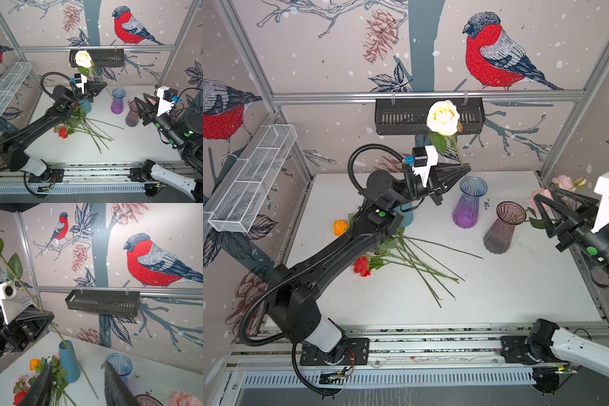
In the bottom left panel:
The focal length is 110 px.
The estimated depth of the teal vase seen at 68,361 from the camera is 56 cm.
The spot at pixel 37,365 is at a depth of 66 cm.
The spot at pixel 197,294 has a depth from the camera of 57 cm.
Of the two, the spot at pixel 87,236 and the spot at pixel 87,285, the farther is the spot at pixel 87,285.
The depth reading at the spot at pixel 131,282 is 68 cm.
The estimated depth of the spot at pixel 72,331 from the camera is 97 cm.
